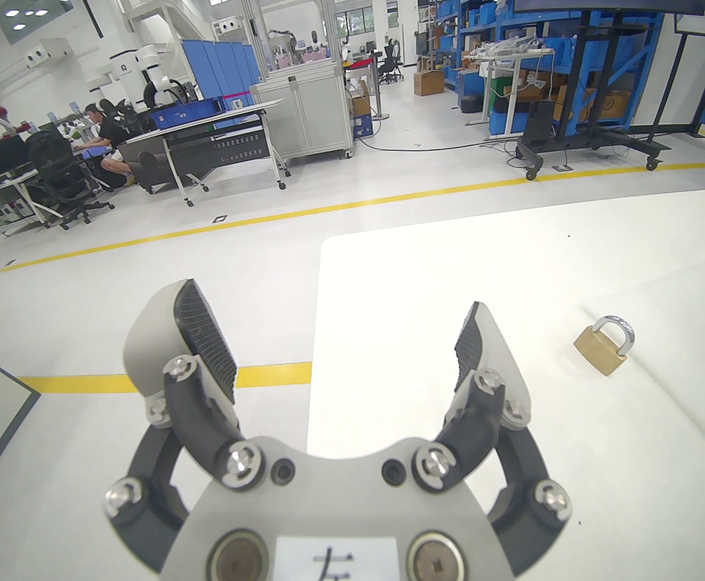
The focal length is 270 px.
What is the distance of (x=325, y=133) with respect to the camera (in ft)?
9.795

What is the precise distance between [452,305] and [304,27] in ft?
11.941

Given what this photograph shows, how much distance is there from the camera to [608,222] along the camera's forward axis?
1.378ft

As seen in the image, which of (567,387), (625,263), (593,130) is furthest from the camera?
(593,130)

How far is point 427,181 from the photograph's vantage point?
231.2cm

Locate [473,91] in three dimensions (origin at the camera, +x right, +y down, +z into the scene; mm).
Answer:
(1886, -2888, 3658)

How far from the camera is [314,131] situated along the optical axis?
9.717 feet

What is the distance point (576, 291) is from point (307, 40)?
11.812 ft

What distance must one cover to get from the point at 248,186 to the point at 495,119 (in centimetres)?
277.9

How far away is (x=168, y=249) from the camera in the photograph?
2237 mm

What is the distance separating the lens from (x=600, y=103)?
6.085 feet

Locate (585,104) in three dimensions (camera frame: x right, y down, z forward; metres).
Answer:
(2.153, -1.651, 2.123)

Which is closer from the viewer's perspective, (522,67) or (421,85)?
(522,67)

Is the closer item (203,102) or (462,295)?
(462,295)

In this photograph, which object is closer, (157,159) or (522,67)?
(522,67)

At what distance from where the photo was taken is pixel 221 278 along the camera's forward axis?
1794 mm

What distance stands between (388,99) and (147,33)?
5.189 m

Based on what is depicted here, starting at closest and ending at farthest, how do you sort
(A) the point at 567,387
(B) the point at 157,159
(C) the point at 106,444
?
(A) the point at 567,387 → (C) the point at 106,444 → (B) the point at 157,159

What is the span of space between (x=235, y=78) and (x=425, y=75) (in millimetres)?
3830

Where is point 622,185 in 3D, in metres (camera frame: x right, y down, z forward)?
(2.025, -0.764, 1.745)

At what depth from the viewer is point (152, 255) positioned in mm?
2217

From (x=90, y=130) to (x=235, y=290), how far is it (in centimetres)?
491.0

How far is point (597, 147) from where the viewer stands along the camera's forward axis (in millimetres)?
2025
